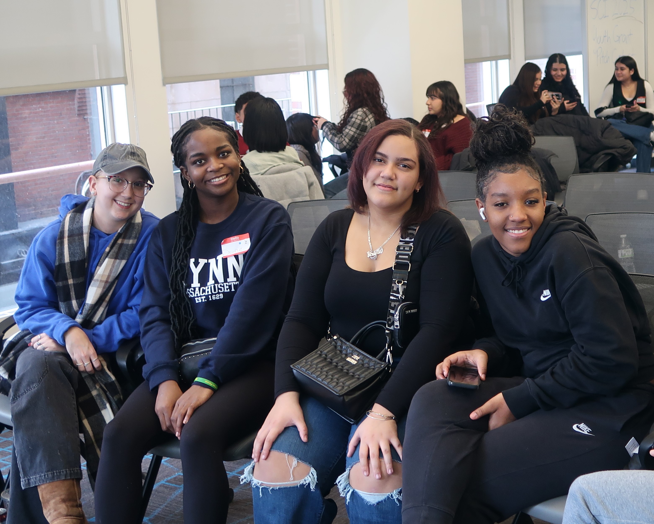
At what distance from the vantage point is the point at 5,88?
3.52m

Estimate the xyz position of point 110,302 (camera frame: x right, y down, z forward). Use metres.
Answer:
(-0.76, 0.14, 2.37)

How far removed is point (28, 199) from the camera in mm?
3809

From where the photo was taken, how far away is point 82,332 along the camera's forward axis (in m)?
2.23

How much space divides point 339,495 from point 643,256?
53.2 inches

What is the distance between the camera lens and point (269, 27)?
4.99 metres

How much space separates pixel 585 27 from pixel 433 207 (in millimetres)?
7443

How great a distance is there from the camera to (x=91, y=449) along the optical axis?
210cm

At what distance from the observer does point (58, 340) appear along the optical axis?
221cm

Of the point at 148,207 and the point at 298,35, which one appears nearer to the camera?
the point at 148,207

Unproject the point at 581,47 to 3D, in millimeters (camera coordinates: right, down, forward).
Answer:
(3181, -2684, 8461)

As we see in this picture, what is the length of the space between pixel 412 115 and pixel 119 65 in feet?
8.40

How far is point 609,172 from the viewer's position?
290cm

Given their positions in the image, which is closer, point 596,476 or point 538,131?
point 596,476

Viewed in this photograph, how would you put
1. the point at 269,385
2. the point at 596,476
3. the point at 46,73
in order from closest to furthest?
the point at 596,476
the point at 269,385
the point at 46,73

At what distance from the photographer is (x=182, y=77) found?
437 cm

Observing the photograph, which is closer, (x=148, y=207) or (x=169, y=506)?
(x=169, y=506)

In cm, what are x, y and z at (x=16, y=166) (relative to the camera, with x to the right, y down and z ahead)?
(-172, -53, 374)

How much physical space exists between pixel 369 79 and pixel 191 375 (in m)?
3.43

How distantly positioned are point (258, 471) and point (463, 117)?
369 cm

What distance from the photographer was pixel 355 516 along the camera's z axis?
168 centimetres

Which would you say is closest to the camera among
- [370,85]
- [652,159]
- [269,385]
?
[269,385]

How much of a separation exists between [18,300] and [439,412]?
4.97ft
